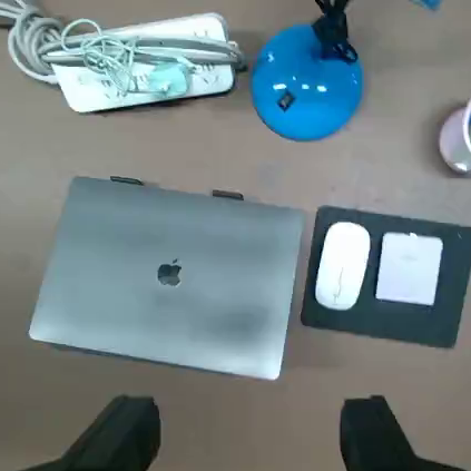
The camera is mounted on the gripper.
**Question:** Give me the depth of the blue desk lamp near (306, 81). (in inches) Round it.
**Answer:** 21 in

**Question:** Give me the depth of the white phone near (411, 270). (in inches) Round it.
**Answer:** 22 in

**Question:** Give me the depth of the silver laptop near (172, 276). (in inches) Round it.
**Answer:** 21 in

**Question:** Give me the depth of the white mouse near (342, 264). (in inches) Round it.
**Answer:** 21 in

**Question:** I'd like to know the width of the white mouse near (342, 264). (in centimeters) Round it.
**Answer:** 6 cm

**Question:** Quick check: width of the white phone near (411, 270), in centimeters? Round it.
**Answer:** 8 cm

